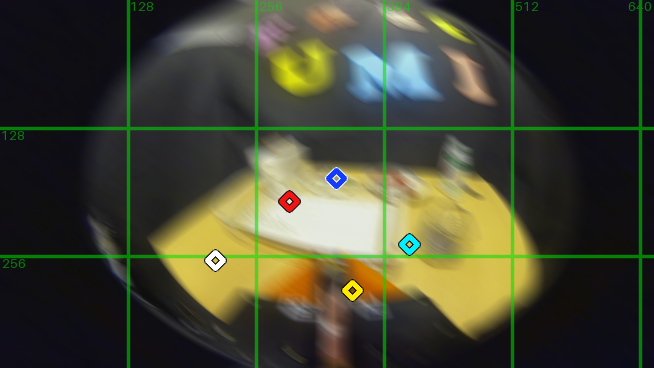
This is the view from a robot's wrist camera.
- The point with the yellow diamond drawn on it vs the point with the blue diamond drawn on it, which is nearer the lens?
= point with the yellow diamond drawn on it
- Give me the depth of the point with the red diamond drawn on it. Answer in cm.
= 51.9
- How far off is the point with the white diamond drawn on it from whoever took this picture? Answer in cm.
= 29.5
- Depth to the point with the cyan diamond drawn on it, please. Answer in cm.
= 30.7
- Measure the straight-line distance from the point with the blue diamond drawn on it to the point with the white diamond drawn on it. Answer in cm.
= 52.3
